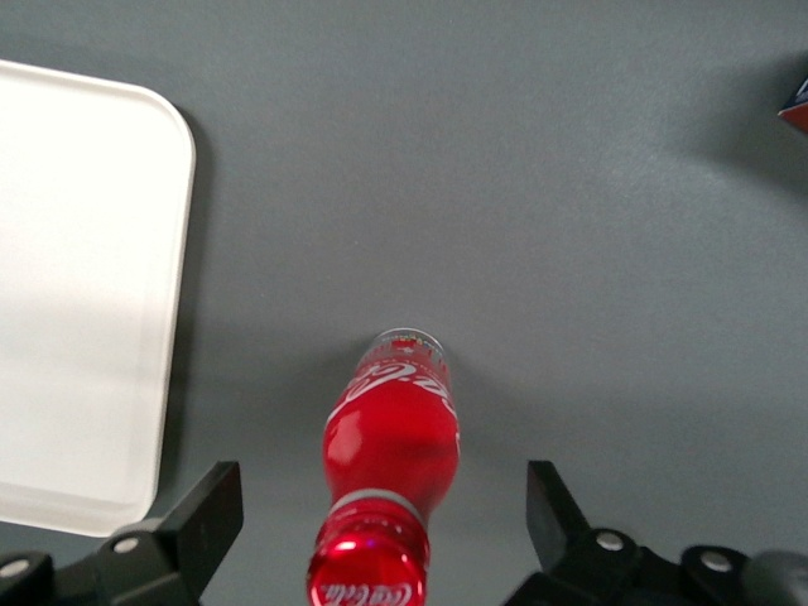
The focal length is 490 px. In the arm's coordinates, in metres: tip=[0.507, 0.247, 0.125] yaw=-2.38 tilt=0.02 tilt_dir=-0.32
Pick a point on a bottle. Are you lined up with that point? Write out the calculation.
Bottle: at (393, 456)
Where the gripper would land: (379, 470)
Error right in the image ≈ 0.005 m
Error up in the image ≈ 0.005 m
Image right, in the arm's axes = (cos(yaw), sin(yaw)) = (cos(-2.38), sin(-2.38)) = (-0.724, -0.690)
Image up, in the arm's axes = (-sin(yaw), cos(yaw)) = (0.690, -0.724)
Move = error right · image right + error up · image up = 0.005 · (-0.724, -0.690) + 0.005 · (0.690, -0.724) = (0.000, -0.007) m
Goal = tip + move = (0.507, 0.247) + (0.000, -0.007) = (0.507, 0.240) m
Distance to move = √(0.000² + (-0.007)²) = 0.007 m
Lined up (within 0.02 m)? 0.007 < 0.02, so yes
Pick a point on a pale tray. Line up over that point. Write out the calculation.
Pale tray: at (76, 291)
Where the gripper would land: (379, 470)
Error right in the image ≈ -0.189 m
Error up in the image ≈ 0.050 m
Image right, in the arm's axes = (cos(yaw), sin(yaw)) = (cos(-2.38), sin(-2.38)) = (-0.724, -0.690)
Image up, in the arm's axes = (-sin(yaw), cos(yaw)) = (0.690, -0.724)
Move = error right · image right + error up · image up = -0.189 · (-0.724, -0.690) + 0.050 · (0.690, -0.724) = (0.171, 0.094) m
Goal = tip + move = (0.507, 0.247) + (0.171, 0.094) = (0.678, 0.341) m
Distance to move = √(0.171² + 0.094²) = 0.195 m
Lined up to begin with (within 0.02 m)? 0.195 ≥ 0.02, so no
